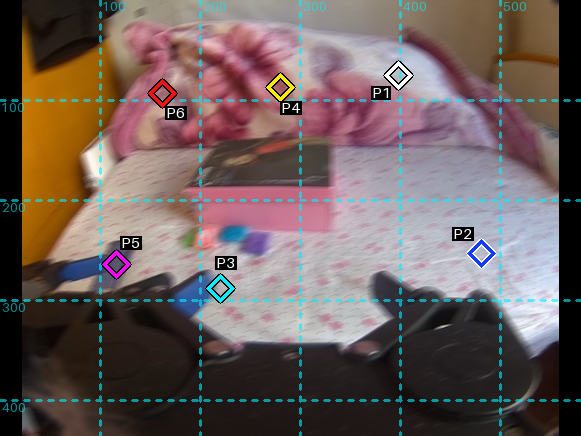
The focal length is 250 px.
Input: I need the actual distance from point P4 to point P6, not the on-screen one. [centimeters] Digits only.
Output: 48.6
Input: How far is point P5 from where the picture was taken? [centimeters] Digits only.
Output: 45.3
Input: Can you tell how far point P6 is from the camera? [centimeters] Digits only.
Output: 78.2
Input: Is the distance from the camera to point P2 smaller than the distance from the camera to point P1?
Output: Yes.
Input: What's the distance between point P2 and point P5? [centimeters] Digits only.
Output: 77.7
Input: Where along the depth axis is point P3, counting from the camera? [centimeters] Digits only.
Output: 40.6
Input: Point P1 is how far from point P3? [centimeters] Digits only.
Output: 75.3
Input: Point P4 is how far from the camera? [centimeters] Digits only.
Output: 66.7
